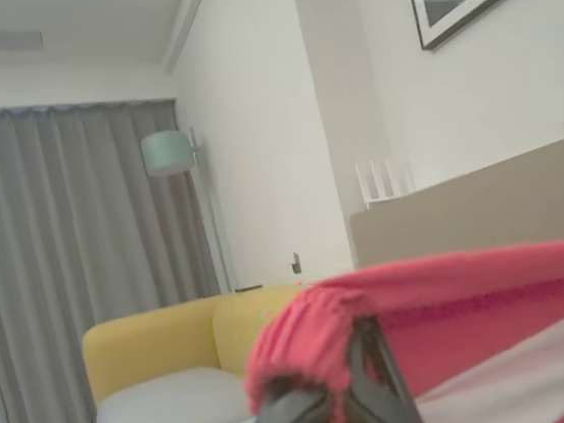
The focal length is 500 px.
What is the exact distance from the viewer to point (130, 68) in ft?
11.418

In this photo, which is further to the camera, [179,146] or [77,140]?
[77,140]

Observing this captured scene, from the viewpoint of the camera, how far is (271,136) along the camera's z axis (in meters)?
2.254

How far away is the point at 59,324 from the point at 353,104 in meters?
2.248

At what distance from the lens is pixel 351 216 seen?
70.06 inches

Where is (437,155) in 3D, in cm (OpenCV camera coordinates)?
(53.3, -19.0, 170.7)

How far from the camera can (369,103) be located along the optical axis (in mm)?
1938

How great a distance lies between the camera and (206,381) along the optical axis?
1982 mm

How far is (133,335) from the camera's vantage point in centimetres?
242.5

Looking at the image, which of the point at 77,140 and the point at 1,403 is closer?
the point at 1,403

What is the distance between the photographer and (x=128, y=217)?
3353mm

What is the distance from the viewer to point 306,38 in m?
1.888

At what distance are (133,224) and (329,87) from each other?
76.03 inches

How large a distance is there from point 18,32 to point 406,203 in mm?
2540

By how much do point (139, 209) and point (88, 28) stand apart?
1080 mm

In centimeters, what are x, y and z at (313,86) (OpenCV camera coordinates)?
(11.7, -44.2, 186.7)

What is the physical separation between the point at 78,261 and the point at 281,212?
5.110ft

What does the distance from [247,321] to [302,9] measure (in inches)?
46.30

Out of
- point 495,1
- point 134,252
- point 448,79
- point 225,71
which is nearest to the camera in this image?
point 495,1

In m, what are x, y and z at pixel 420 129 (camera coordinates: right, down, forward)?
(0.488, -0.287, 1.772)

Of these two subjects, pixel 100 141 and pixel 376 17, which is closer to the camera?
pixel 376 17

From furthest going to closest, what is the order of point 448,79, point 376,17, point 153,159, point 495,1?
point 153,159, point 376,17, point 448,79, point 495,1

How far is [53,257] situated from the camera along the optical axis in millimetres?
3143
